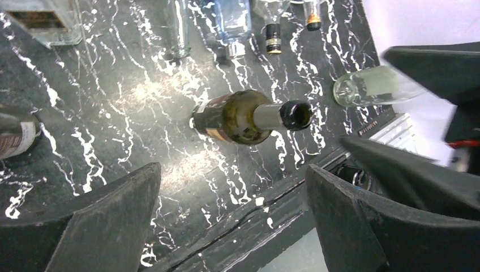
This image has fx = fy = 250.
Assuming camera axes x right, y down, z forward, what's the position vector of the gold label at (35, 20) with respect to the gripper fingertips, in cm?
(-23.5, -15.8, 13.8)
what's the x/y/z offset of the wine bottle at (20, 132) from the fingertips in cm? camera axes: x right, y down, z forward
(-26.8, -2.5, 15.5)
